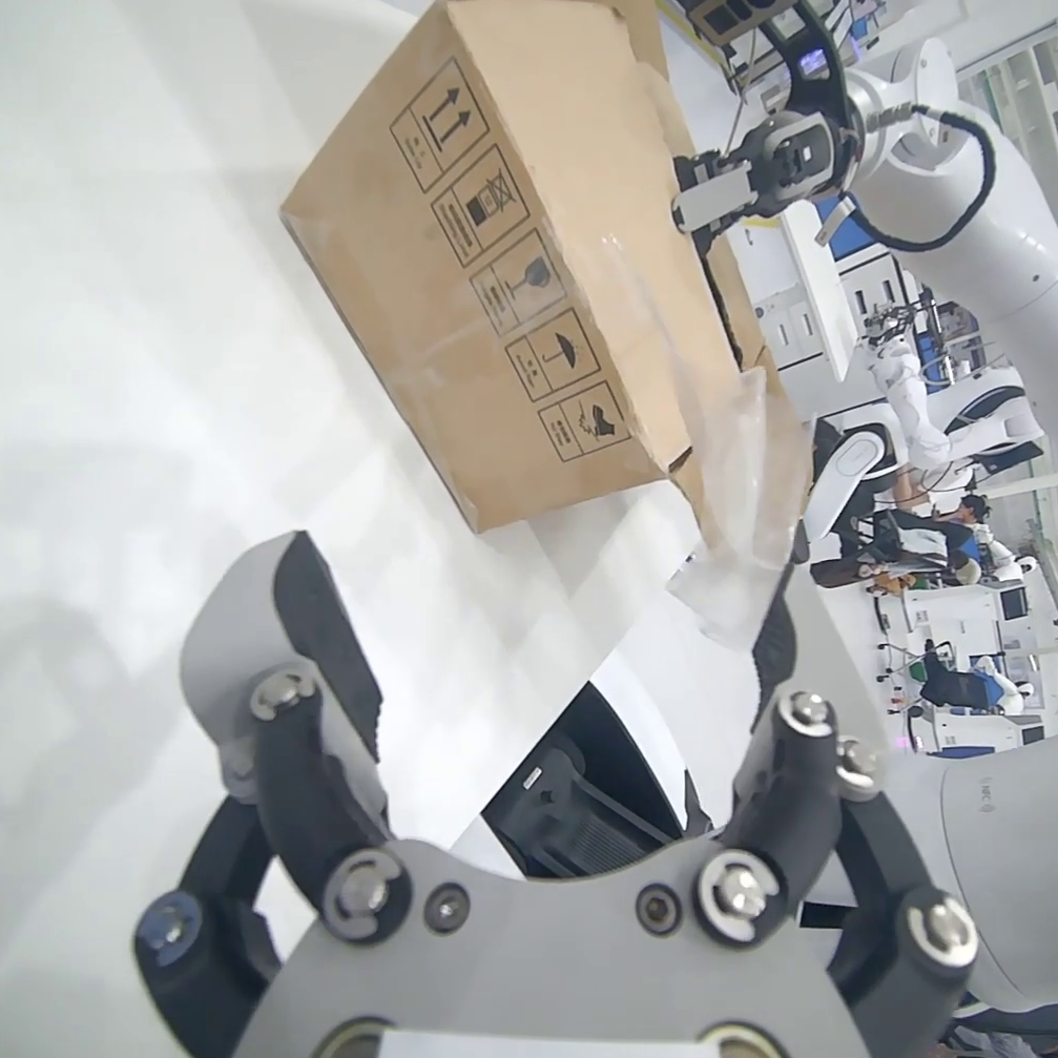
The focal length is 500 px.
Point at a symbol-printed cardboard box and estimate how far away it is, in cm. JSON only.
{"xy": [483, 221], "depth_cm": 24.2}
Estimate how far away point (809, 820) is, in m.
0.067
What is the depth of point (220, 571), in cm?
23.8
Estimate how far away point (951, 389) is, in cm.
168.6
